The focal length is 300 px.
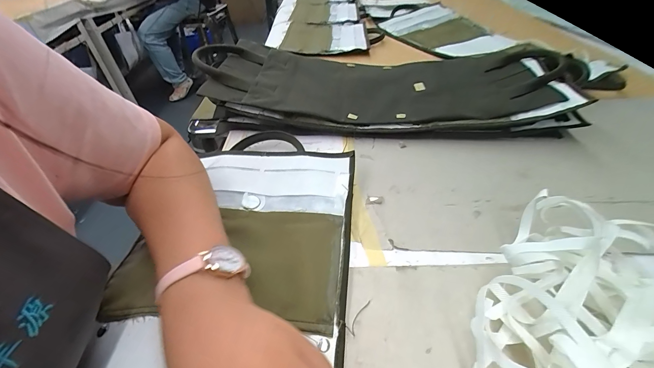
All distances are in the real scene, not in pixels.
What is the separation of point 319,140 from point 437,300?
278 millimetres

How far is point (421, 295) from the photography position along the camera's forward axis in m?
0.27

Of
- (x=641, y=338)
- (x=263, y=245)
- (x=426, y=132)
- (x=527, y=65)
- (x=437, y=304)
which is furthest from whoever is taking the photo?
(x=527, y=65)

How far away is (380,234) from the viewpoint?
0.32 m

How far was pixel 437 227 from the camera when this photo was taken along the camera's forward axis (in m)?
0.33

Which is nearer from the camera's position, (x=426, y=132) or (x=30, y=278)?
(x=30, y=278)

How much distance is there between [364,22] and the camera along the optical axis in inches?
36.70

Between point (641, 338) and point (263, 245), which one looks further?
point (263, 245)

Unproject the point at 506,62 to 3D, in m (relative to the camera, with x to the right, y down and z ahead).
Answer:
(0.322, -0.218, 0.539)

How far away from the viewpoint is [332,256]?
0.29m

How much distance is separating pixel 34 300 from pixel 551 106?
55.9cm

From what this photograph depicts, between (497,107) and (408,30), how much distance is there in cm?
51.4

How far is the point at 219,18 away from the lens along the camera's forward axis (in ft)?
8.03

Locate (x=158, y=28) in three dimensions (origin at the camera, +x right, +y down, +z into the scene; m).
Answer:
(-1.236, -1.135, 2.195)

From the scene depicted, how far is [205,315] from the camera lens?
0.20 m

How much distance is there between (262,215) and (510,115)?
0.37 metres

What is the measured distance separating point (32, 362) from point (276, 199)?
22.7 cm

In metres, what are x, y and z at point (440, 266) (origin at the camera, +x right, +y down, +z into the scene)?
(0.110, 0.080, 0.290)

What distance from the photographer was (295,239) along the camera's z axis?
0.31 m

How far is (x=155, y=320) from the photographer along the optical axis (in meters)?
0.25

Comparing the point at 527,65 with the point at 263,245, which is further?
the point at 527,65

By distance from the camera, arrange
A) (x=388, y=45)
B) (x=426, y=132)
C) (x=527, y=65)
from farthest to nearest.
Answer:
(x=388, y=45), (x=527, y=65), (x=426, y=132)

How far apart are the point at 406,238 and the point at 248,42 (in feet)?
1.72
